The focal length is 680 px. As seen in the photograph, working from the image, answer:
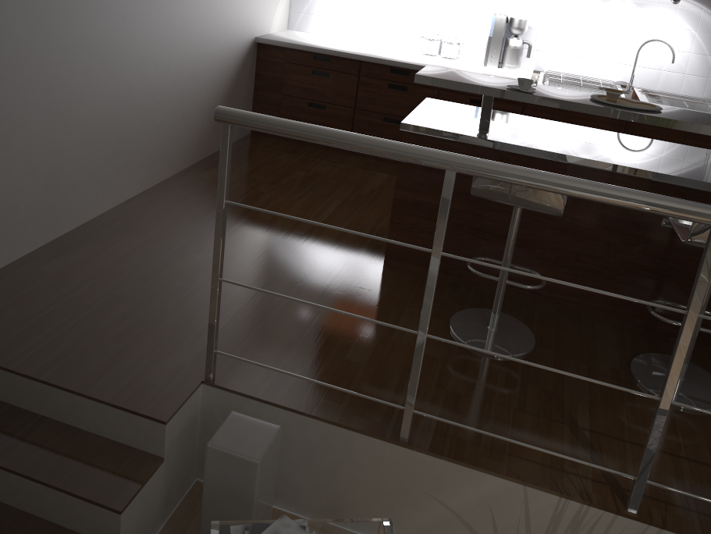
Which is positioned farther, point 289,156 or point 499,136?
point 289,156

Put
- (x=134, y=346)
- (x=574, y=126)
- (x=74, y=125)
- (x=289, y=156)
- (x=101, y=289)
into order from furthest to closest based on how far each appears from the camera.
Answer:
(x=289, y=156), (x=574, y=126), (x=74, y=125), (x=101, y=289), (x=134, y=346)

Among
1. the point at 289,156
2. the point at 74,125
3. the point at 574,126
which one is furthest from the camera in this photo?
the point at 289,156

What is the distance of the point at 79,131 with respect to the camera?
11.2 ft

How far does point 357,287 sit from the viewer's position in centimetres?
343

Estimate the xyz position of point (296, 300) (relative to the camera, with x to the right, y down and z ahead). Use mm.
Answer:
(-203, 111, 2419)

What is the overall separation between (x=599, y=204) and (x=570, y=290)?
0.47m

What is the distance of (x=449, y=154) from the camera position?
2.04m

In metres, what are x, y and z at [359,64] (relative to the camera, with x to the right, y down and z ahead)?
(0.03, -1.51, 4.97)

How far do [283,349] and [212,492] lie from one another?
25.9 inches

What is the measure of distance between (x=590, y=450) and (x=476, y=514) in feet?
1.55

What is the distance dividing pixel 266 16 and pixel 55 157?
2491 mm

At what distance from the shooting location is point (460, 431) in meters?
2.59

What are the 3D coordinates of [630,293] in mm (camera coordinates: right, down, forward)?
(1319, 119, 3364)

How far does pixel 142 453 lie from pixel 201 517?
30 centimetres

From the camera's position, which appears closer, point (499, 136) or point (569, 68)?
point (499, 136)

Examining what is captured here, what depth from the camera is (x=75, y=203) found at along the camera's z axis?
355cm

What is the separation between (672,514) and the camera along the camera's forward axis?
7.78 feet

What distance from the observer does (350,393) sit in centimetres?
251

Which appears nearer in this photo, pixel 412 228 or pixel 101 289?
pixel 101 289

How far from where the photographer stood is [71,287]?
3096mm

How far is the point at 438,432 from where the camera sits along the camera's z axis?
2.57 meters

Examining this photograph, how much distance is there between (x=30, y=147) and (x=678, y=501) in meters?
2.96
